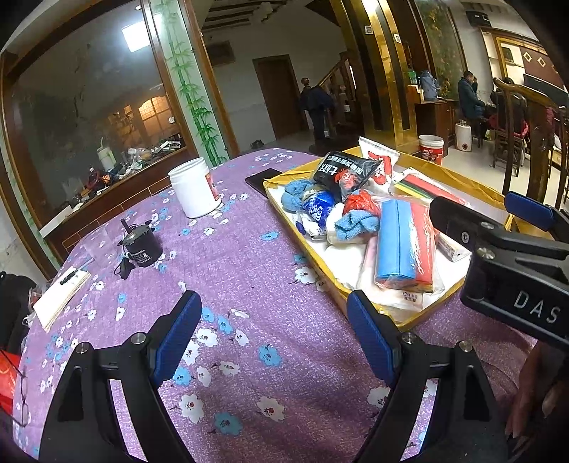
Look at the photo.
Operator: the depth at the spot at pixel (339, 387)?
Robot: ~12.0 cm
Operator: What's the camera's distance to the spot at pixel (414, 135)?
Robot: ~175.5 cm
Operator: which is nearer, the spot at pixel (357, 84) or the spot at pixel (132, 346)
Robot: the spot at pixel (132, 346)
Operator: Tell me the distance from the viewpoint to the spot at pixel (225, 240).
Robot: ~32.7 cm
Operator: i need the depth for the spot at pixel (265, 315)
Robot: ~19.6 cm
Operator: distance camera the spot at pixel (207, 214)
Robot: ~43.4 cm
